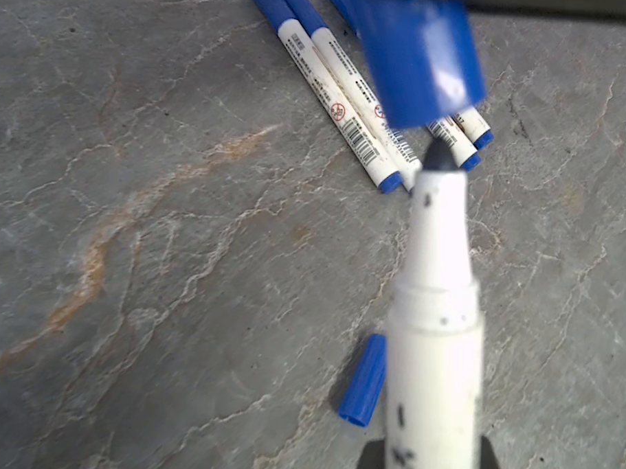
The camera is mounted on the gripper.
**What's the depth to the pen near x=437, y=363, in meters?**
0.060 m

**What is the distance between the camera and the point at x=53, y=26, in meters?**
0.238 m

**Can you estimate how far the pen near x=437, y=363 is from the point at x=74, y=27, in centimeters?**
24.3 cm

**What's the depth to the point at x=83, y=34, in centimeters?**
24.0 cm

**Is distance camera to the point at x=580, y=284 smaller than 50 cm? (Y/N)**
Y

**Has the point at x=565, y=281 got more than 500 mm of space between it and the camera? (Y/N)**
N

